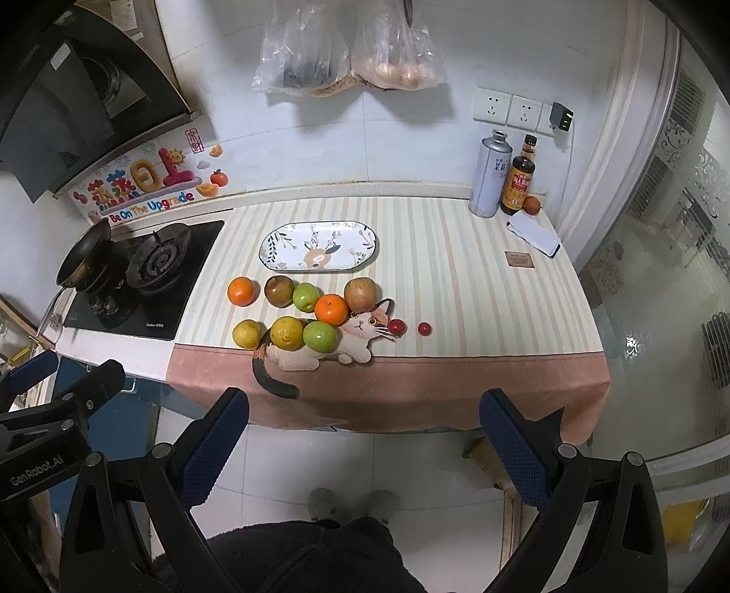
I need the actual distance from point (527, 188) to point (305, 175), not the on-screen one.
about 61.6 centimeters
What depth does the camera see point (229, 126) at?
about 55.8 centimeters
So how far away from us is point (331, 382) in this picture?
about 49.0 centimeters
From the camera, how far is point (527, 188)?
about 61.5 centimeters
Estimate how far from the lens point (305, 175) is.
about 71.8 centimeters
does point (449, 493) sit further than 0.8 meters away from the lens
yes
